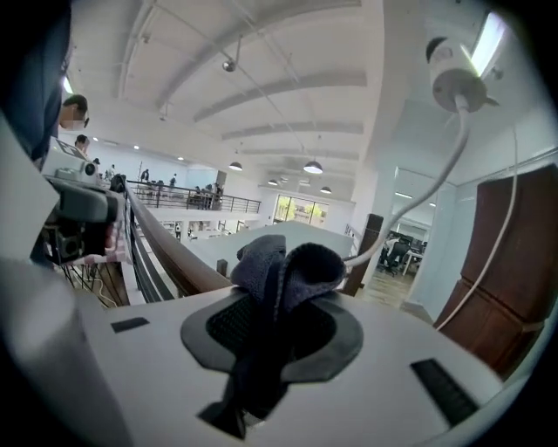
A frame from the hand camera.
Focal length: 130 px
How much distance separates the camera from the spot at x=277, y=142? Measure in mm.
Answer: 4529 millimetres.
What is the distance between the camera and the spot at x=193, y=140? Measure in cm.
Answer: 416.2 centimetres.
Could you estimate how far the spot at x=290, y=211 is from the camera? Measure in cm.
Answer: 674.5 centimetres.
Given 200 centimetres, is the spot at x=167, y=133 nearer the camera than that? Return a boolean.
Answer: False
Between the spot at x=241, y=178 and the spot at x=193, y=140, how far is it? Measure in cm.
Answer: 291.1 centimetres.
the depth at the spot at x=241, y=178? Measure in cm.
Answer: 650.7 centimetres.
